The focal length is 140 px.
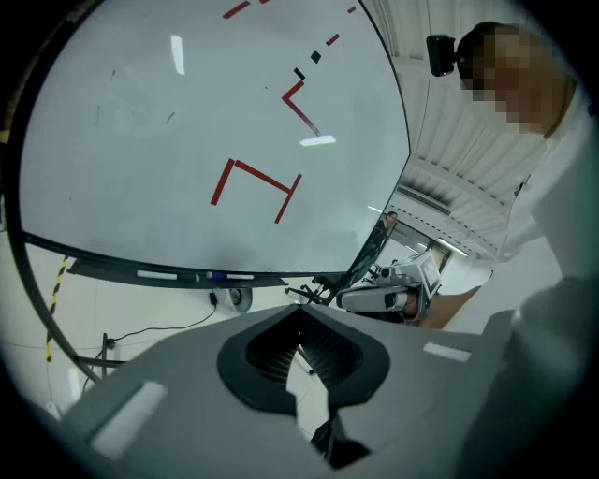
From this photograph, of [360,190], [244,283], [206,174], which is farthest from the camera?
[360,190]

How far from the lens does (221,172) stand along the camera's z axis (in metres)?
0.197

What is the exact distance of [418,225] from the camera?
3737 mm

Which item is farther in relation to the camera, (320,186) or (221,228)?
(320,186)

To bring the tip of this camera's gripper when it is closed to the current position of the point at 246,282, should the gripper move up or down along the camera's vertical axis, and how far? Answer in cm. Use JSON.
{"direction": "down", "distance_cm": 5.1}

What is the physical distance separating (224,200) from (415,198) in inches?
159.95

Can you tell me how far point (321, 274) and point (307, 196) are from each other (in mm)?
389

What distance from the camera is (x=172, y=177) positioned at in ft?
0.503

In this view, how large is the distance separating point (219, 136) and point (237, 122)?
0.117 feet

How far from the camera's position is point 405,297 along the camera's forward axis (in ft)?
0.568

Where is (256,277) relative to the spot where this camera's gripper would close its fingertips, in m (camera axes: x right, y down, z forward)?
(-0.120, 0.050, 0.244)

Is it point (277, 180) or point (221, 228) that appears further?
point (277, 180)

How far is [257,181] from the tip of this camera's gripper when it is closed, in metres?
0.224

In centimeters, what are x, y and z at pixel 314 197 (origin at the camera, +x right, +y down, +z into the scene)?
(3.7, -10.5, 35.8)

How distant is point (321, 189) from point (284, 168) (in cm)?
13.0

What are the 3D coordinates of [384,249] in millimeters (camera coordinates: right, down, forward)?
(2741, 368, 4179)

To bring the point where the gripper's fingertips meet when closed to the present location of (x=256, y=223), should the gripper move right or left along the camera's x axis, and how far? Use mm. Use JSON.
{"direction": "left", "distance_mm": 97}

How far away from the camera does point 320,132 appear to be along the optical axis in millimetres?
269

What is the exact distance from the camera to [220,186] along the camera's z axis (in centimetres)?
20.7

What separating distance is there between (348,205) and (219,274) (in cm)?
45.1

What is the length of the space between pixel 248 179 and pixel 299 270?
0.341 meters

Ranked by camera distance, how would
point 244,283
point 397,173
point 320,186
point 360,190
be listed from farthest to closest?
point 397,173, point 360,190, point 320,186, point 244,283

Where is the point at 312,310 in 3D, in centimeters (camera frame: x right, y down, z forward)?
(0.9, 5.4, 9.8)

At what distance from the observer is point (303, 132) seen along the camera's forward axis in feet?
0.812

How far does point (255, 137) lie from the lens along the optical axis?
20.1 cm

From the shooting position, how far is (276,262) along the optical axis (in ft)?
1.263

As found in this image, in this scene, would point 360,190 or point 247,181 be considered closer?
point 247,181
